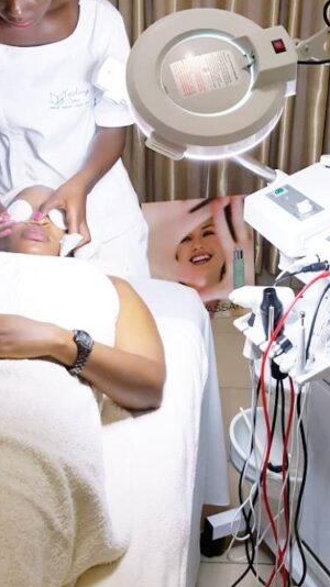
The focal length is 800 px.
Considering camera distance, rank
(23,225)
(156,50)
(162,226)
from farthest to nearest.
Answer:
(162,226)
(23,225)
(156,50)

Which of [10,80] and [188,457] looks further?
[10,80]

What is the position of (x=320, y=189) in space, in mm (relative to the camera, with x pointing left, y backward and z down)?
(-287, -1445, -192)

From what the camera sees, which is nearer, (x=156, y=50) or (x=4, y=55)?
(x=156, y=50)

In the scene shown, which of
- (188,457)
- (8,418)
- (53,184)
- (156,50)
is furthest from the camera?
(53,184)

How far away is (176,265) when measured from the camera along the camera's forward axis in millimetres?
2786

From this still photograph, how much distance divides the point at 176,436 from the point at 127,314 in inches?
10.2

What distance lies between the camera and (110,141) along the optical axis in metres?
2.12

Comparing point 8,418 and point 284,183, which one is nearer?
point 8,418

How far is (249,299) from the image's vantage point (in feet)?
4.35

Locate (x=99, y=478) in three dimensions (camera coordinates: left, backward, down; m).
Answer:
(0.09, -1.10, 0.25)

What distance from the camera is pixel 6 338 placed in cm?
125

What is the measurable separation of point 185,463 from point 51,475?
0.32m

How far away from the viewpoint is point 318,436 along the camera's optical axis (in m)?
1.48

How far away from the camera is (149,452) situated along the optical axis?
1.27m

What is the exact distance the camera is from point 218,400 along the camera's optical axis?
5.80 feet

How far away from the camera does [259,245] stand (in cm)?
287

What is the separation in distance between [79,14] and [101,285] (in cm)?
87

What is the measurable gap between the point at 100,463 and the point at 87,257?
3.27 ft

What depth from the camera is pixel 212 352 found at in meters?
1.73

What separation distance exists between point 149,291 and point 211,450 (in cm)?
37

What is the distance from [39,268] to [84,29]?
0.84 meters

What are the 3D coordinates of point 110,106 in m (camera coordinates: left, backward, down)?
(0.14, -2.08, -0.50)
